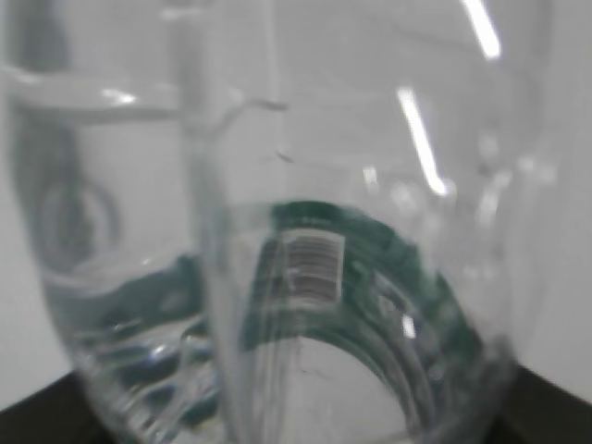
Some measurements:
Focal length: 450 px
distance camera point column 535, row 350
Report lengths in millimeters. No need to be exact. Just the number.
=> 243
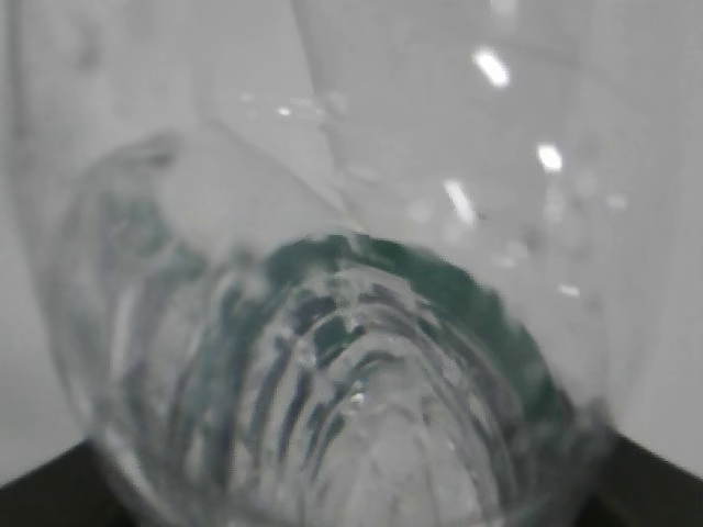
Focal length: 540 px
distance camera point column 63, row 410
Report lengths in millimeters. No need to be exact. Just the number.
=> 202
